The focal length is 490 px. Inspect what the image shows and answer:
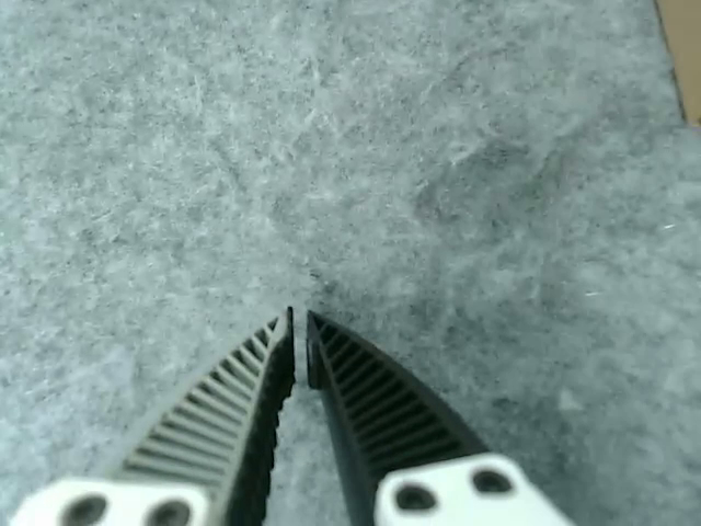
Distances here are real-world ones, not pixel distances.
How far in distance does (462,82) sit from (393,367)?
0.325 ft

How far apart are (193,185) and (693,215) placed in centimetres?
15.0

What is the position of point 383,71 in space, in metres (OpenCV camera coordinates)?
(0.011, -0.063, 0.160)

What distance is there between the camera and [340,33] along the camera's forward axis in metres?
0.16

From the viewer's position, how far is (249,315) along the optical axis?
146 millimetres

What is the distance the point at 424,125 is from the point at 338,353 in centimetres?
8.1

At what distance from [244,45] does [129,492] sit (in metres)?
0.14

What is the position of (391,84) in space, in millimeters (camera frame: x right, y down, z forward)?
(13, -59, 158)

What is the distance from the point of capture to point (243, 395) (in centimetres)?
9.9

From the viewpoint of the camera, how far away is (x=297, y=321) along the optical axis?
14.4cm

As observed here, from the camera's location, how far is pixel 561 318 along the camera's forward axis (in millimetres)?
140

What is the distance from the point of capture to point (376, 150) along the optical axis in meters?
0.15

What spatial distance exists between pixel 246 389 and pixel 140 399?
6.0 centimetres

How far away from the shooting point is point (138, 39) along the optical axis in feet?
0.55

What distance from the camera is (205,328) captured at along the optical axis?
0.478ft

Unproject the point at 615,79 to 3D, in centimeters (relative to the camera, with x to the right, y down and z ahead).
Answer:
(8.3, -5.9, 15.5)

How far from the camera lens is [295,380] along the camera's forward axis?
14.0 cm

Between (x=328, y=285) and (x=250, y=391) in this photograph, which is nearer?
(x=250, y=391)

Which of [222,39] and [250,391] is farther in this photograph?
[222,39]

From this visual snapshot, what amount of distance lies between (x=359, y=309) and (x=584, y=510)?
7.9cm
